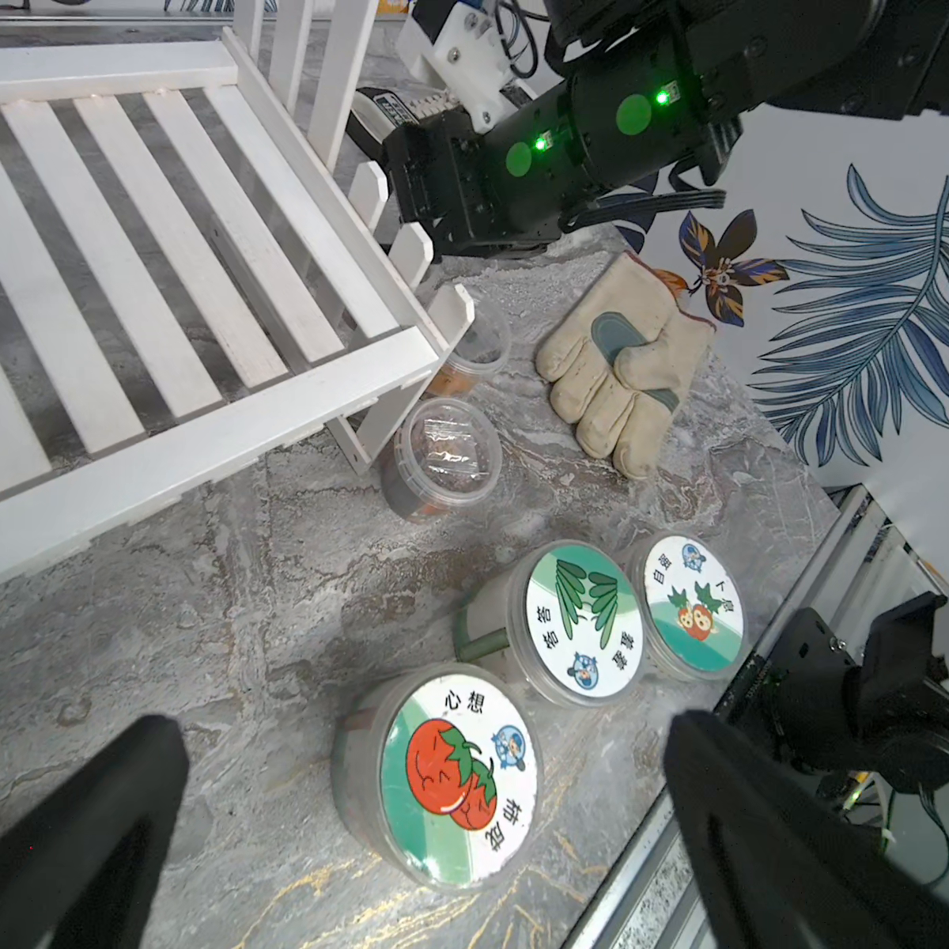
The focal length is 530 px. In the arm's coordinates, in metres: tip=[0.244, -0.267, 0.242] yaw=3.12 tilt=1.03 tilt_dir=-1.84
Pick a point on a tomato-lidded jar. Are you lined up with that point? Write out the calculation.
Tomato-lidded jar: pixel (444, 772)
Going straight down, the gripper lands at: (262, 758)
Error right in the picture ≈ 0.067 m
Error up in the picture ≈ -0.006 m
Picture right, in the arm's axes = (cos(yaw), sin(yaw)) = (cos(3.12), sin(3.12)) = (-1.000, 0.022)
Picture up, in the arm's axes = (-sin(yaw), cos(yaw)) = (-0.022, -1.000)
Move = error right × picture right + error up × picture up = 0.067 × (-1.000, 0.022) + (-0.006) × (-0.022, -1.000) = (-0.067, 0.007) m
New position = tip + move = (0.244, -0.267) + (-0.067, 0.007) = (0.177, -0.260) m
Length of the move = √((-0.067)² + 0.007²) = 0.067 m
Lined up (within 0.02 m)? 0.067 ≥ 0.02, so no
